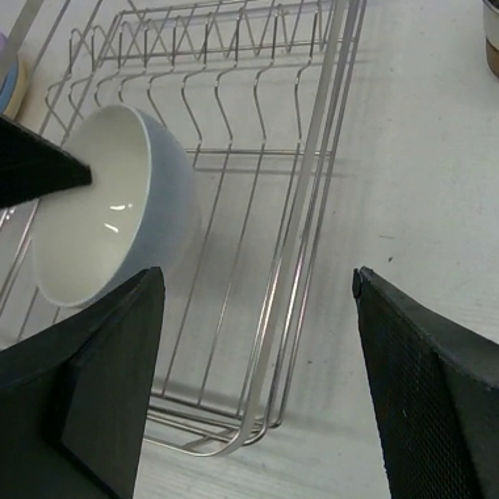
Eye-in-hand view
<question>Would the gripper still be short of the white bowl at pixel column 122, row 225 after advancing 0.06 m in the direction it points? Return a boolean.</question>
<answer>True</answer>
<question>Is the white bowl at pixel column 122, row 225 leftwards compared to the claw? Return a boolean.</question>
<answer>True</answer>
